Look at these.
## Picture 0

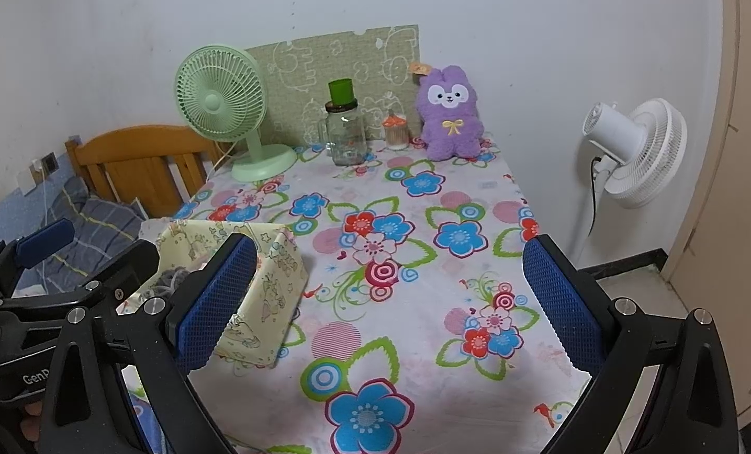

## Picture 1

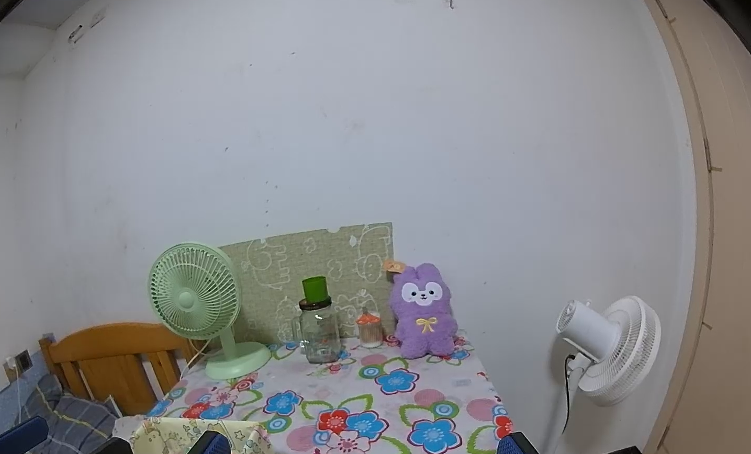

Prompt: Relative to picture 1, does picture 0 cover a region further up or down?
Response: down

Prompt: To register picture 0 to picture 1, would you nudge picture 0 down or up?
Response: down

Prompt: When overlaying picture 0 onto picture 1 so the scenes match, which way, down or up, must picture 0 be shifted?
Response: down

